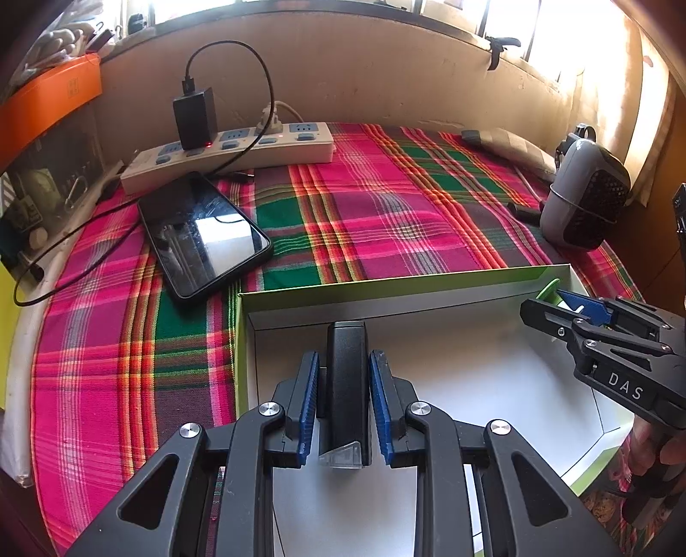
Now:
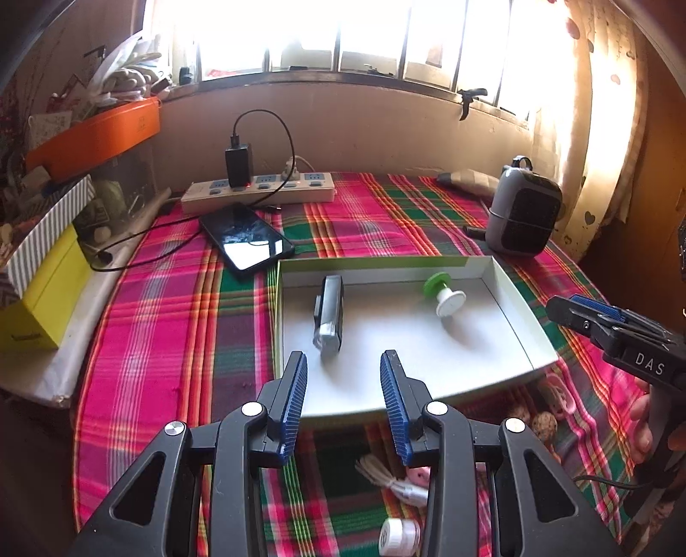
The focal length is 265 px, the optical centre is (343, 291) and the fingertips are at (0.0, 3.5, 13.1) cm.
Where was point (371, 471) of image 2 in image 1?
out of view
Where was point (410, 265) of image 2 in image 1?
[474, 285]
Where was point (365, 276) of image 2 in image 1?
[399, 304]
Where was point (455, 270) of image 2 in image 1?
[527, 284]
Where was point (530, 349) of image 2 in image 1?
[604, 413]
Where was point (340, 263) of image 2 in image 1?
[353, 289]
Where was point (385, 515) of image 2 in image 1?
out of view
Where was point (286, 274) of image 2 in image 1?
[254, 313]
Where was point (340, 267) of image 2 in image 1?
[353, 296]
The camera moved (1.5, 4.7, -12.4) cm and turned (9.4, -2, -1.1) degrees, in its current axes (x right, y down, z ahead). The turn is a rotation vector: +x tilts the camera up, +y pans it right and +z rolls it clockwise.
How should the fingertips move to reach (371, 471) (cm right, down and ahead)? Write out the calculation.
Match in image 1: out of view, so can't triangulate
Estimated depth ≈ 14.3 cm
Right of the camera ≈ 1.8 cm
Down from the camera ≈ 11.8 cm
From the fingertips = (right, down, depth) - fingertips = (1.8, 11.8, 14.3) - (0.0, 3.5, 13.1) = (1.8, 8.3, 1.2) cm
Is that point where the fingertips would close? no
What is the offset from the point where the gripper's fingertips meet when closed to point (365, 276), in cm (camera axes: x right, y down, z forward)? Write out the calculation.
Match in image 1: (399, 304)
Lens distortion: small
With the camera's turn undone = (399, 304) rotated by (-9.4, 2, 1.1) degrees = (409, 350)
Shift in y = 350 - 276 = 74 px
Pixels from centre = 350 - 291 = 59 px
Depth = (focal length × move down - pixels from centre × move ahead) / shift = (265 × 4.7 - 59 × (-12.4)) / 74 = (1245.5 - (-731.6)) / 74 = 1977.1 / 74 = 26.7 cm
Right of the camera = (x - centre x) × depth / focal length = (365 - 343) × 26.7 / 265 = 2.2 cm
Down from the camera = (y - centre y) × depth / focal length = (276 - 291) × 26.7 / 265 = -1.5 cm
From the fingertips = (right, down, depth) - fingertips = (2.2, -1.5, 26.7) - (0.0, 3.5, 13.1) = (2.2, -5.0, 13.6) cm
Is that point where the fingertips would close? no
